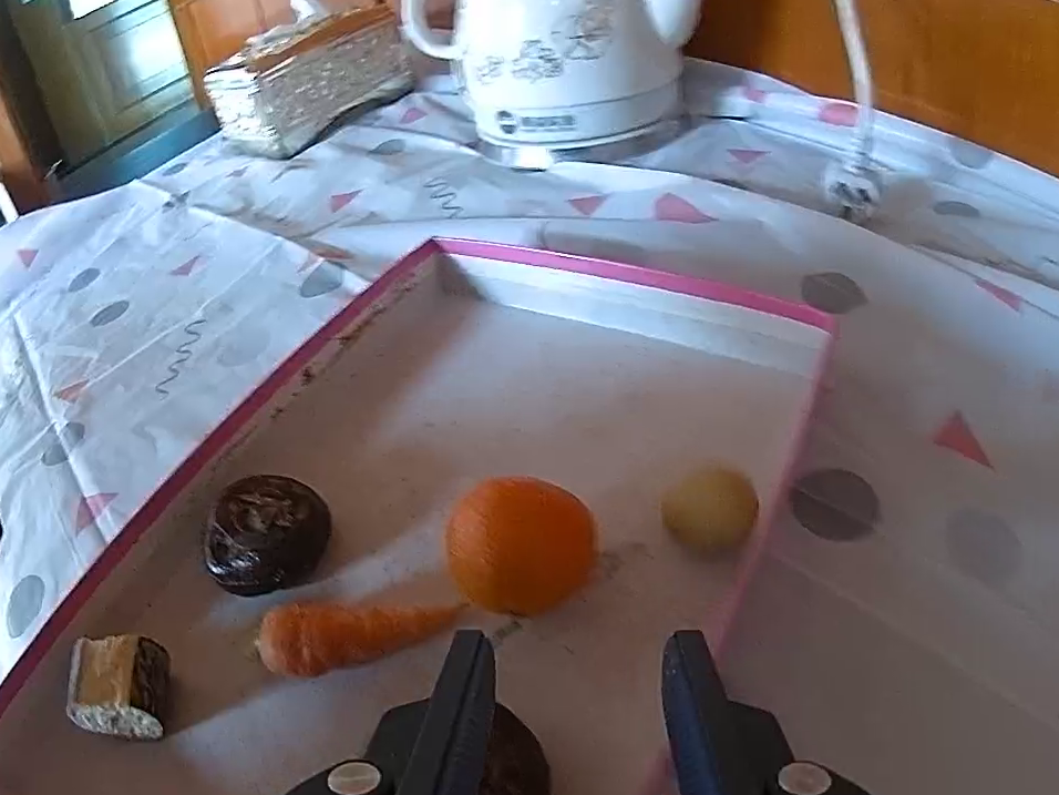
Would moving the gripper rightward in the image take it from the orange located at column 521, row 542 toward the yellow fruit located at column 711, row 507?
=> yes
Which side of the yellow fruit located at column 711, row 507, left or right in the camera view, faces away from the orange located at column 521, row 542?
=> right
